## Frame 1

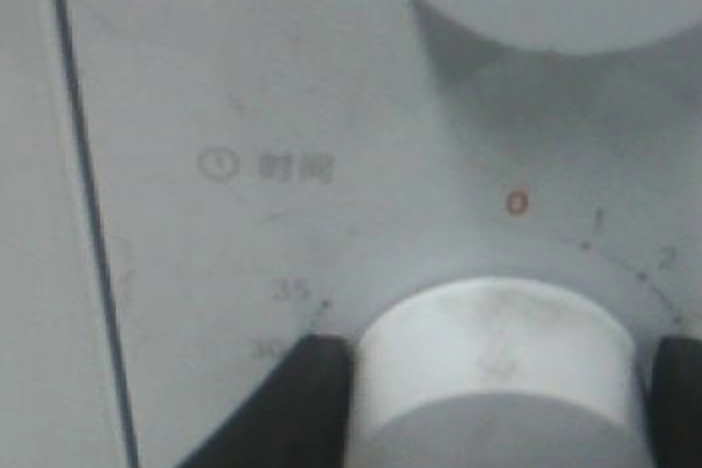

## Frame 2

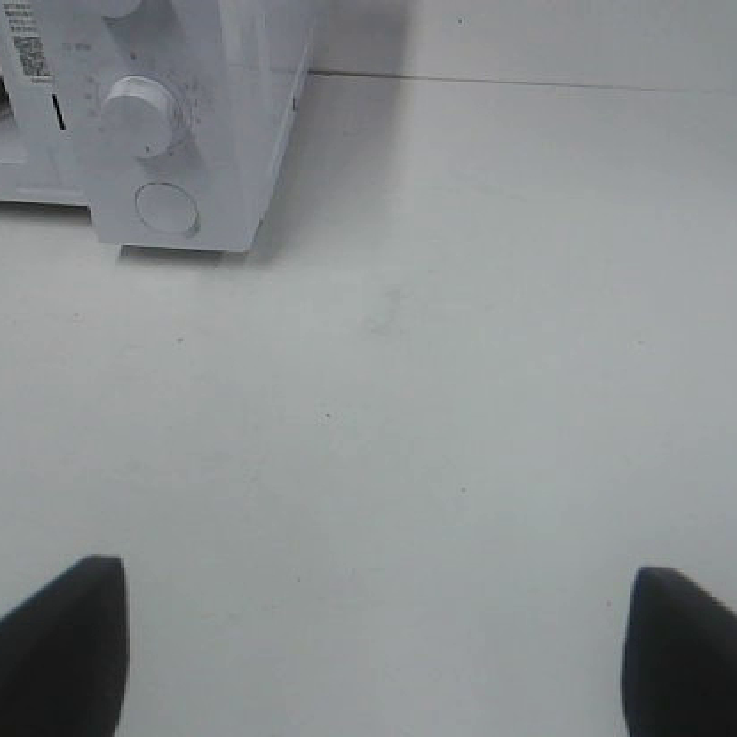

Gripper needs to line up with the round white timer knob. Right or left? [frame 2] left
